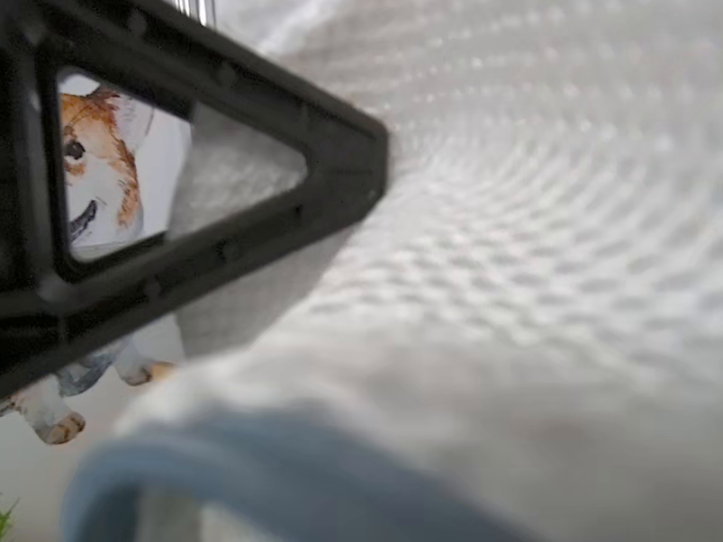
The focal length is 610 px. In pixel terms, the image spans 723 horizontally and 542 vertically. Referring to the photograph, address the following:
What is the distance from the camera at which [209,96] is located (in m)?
0.112

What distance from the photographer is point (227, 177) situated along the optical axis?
12.6 centimetres

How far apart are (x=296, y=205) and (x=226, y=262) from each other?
0.018 meters

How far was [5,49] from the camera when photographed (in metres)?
0.095

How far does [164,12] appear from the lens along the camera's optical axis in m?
0.105

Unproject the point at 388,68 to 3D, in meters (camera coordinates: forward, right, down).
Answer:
(0.122, 0.004, -0.034)

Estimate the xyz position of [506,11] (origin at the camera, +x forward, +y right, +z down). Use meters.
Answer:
(0.100, 0.020, -0.034)

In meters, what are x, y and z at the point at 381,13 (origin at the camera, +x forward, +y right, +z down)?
(0.119, 0.002, -0.042)

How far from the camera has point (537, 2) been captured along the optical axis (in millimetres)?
94

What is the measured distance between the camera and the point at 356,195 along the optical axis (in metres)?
0.130

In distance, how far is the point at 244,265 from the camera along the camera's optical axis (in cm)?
11.9

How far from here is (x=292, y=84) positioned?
4.58 inches

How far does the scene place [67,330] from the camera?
102mm
